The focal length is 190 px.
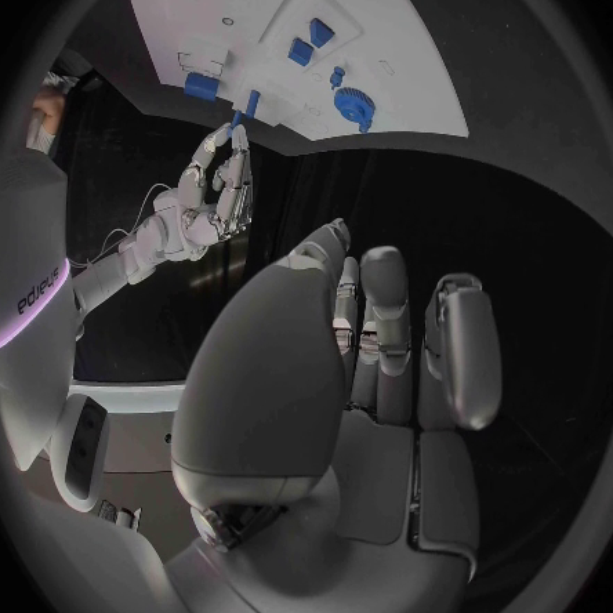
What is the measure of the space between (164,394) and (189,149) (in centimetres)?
142.9

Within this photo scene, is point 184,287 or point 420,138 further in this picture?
point 184,287

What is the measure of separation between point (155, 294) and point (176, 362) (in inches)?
19.68

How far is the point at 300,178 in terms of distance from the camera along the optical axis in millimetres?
1009

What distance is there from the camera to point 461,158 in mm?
202

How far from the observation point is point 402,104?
0.541 feet

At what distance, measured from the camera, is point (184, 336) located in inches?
47.68

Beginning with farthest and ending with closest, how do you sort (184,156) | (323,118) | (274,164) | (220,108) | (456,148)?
(274,164) → (184,156) → (220,108) → (323,118) → (456,148)

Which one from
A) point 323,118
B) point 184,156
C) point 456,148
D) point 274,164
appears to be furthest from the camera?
point 274,164

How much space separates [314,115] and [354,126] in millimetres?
78

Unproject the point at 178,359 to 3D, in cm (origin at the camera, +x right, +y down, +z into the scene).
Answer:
(-101.1, 34.1, 127.0)

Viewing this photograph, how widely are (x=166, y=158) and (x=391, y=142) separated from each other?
1.099m

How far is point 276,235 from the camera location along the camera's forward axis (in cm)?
125.5

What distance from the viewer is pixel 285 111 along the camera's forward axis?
28.4 centimetres

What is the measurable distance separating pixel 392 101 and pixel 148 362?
181.1cm

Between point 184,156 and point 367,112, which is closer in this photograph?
point 367,112

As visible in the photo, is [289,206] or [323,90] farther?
[289,206]

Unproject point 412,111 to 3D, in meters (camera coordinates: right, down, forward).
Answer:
(0.137, -0.204, 0.168)

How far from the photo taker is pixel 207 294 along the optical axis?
1.176 m

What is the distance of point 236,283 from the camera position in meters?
1.239

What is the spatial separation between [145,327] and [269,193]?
45.58 inches

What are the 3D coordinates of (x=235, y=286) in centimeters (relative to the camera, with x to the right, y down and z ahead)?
(-49.2, -11.0, 123.9)

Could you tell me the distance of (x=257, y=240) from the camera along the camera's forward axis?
1.211 meters
